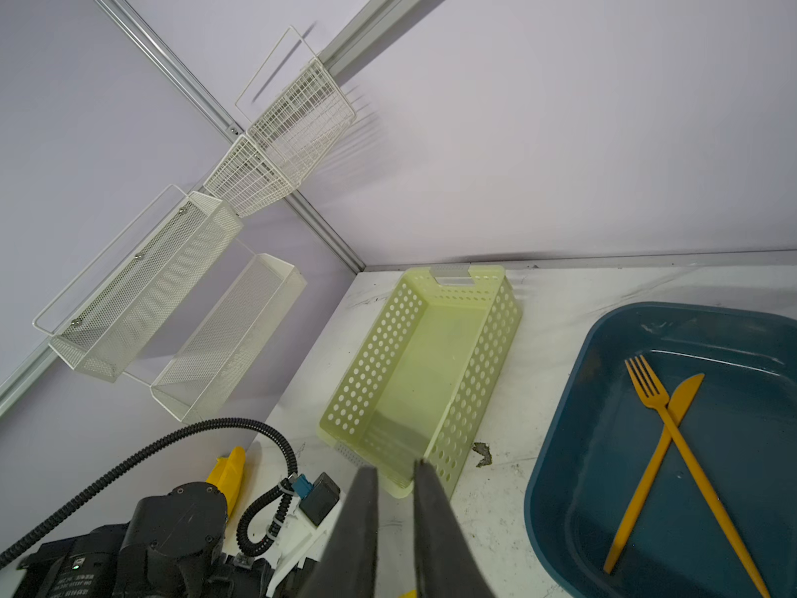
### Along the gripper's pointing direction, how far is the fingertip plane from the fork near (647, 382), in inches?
Still 7.7 in.

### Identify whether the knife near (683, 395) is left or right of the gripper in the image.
Going by the photo, right.

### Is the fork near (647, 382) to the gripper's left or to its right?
It's right for the fork near (647, 382).

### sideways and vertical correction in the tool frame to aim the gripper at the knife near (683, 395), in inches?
Move 10.9 in to the right and 5.3 in down.

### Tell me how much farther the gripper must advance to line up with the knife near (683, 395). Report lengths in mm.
About 173 mm along the axis.

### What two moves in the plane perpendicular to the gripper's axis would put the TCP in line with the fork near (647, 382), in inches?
Aligning the claw with the fork near (647, 382) in gripper coordinates takes 10.2 in to the right and 5.6 in down.

